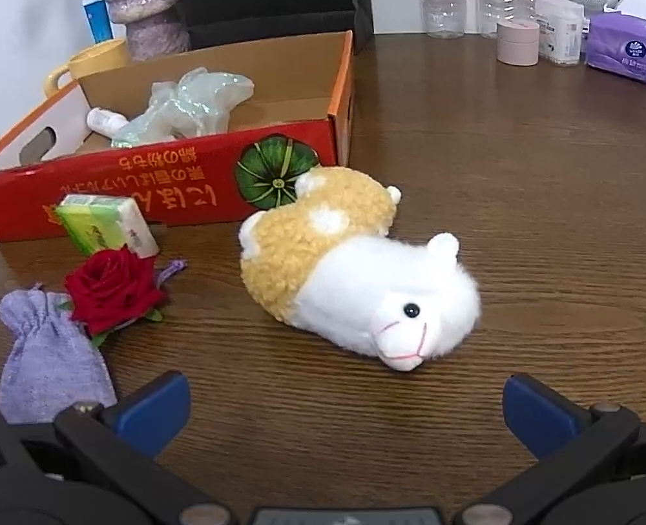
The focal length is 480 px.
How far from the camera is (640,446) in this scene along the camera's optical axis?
2.81 inches

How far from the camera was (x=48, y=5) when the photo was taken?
0.766m

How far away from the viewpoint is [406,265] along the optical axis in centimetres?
20.9

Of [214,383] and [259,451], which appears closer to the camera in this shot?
[259,451]

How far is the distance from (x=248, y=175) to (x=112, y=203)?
3.56 inches

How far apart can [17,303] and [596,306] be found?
33.5 cm

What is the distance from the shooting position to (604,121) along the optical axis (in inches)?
15.70

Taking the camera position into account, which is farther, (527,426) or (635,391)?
(635,391)

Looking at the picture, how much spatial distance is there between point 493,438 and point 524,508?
14.8 centimetres

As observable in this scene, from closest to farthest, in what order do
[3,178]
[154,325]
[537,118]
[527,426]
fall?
[527,426]
[154,325]
[3,178]
[537,118]

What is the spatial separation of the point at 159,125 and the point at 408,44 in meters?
0.392

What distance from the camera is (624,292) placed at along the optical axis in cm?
23.9

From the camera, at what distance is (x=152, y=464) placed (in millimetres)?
68

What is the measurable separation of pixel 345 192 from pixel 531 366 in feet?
0.428

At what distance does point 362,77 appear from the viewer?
53.3cm

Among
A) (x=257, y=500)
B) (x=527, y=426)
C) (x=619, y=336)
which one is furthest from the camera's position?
(x=619, y=336)

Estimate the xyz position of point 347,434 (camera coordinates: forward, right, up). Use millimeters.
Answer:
(204, 11, -76)

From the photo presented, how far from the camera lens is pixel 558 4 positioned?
19.05 inches

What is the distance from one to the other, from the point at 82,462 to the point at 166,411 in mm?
41

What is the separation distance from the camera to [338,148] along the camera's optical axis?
297 millimetres

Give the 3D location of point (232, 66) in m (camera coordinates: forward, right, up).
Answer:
(0.479, -0.098, 0.209)

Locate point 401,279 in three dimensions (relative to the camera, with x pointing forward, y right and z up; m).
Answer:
(0.205, 0.034, -0.007)

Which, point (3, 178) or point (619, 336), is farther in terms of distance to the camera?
point (3, 178)
